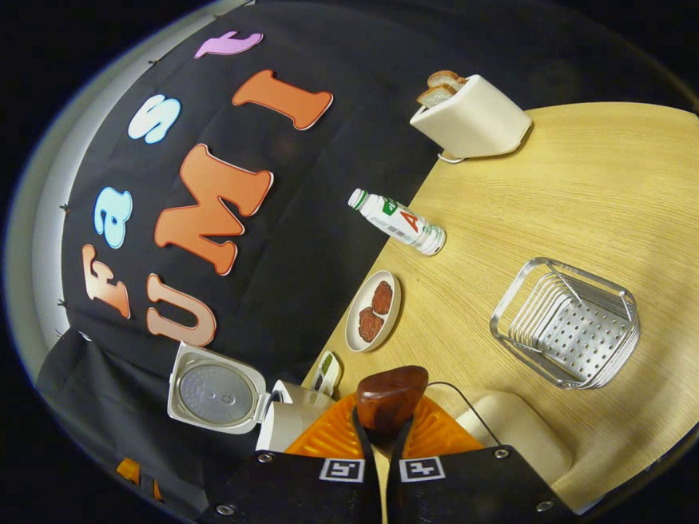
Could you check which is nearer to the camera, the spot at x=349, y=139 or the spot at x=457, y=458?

The spot at x=457, y=458.

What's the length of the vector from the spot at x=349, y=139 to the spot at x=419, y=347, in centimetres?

~64.8 centimetres.

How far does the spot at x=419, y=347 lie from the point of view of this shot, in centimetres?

~38.6 centimetres.

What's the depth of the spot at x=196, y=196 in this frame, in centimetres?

~65.9 centimetres.

